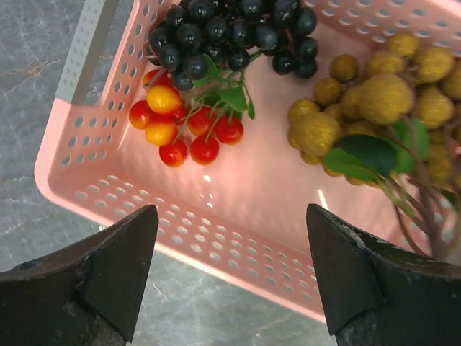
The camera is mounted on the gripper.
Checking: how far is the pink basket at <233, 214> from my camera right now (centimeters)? 26.4 centimetres
